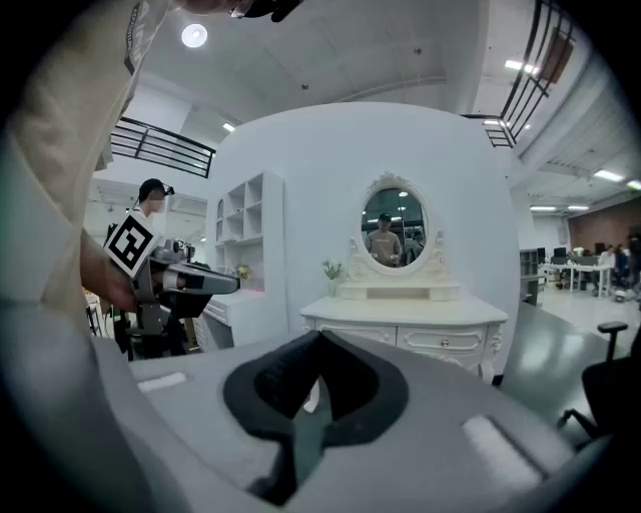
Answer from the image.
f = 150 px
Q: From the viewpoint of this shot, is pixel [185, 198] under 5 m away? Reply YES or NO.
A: YES
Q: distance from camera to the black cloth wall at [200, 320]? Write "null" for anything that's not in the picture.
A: null
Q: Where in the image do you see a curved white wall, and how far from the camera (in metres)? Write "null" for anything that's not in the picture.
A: [301, 171], 1.41 m
